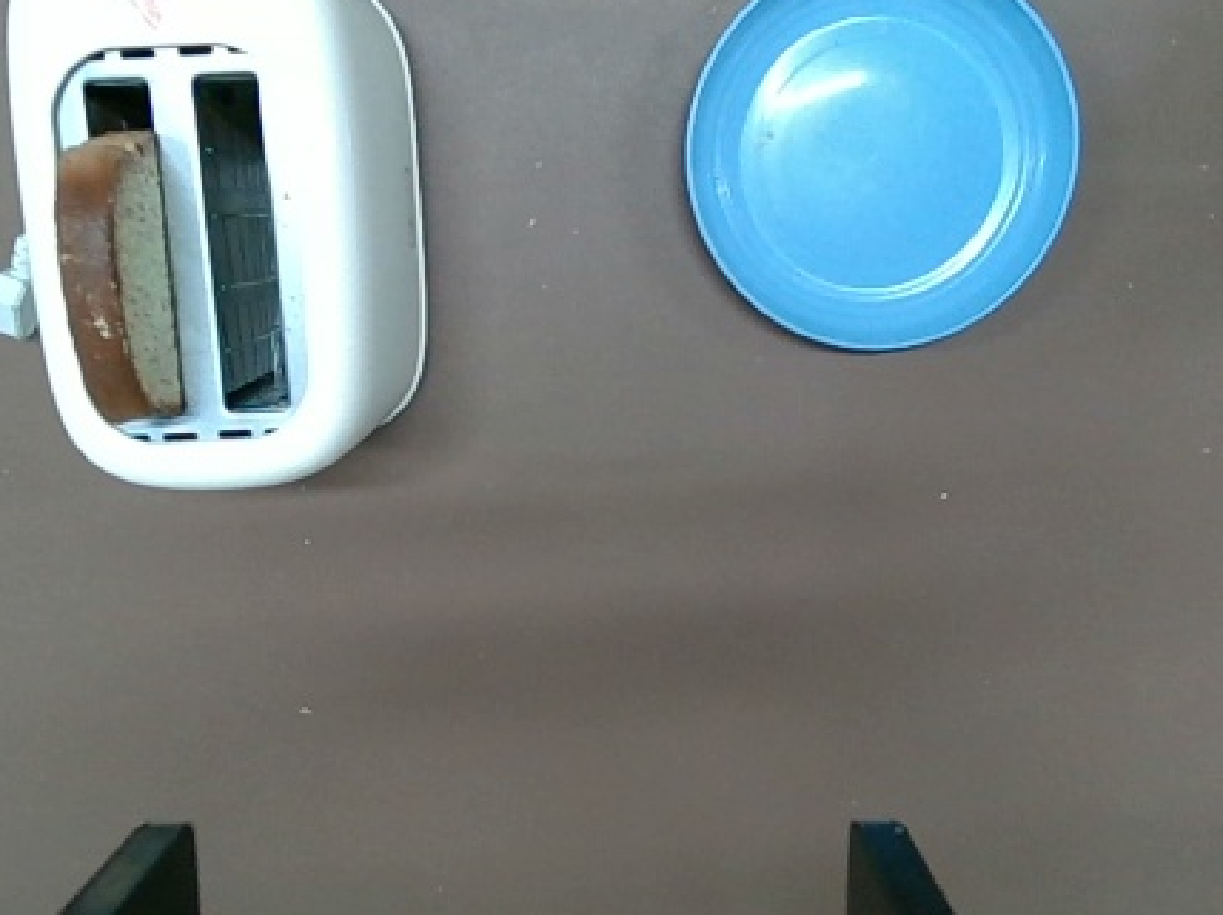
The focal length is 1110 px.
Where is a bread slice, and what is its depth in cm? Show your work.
Pixel: (109, 181)
Edge pixels: (101, 137), (131, 418)
Size in pixels = √((131 - 101)² + (418 - 137)²) = 283 px
Actual size ≈ 9.8 cm
Distance = focal length · actual size / size in pixels = 1110 · 9.8 / 283 = 38.4 cm
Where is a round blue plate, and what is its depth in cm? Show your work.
Pixel: (882, 115)
Edge pixels: (688, 148), (1076, 148)
Size in pixels = 1076 - 688 = 388 px
Actual size ≈ 19.6 cm
Distance = focal length · actual size / size in pixels = 1110 · 19.6 / 388 = 56.1 cm
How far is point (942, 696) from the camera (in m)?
0.635
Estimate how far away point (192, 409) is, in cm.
43.5
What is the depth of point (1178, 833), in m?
0.653
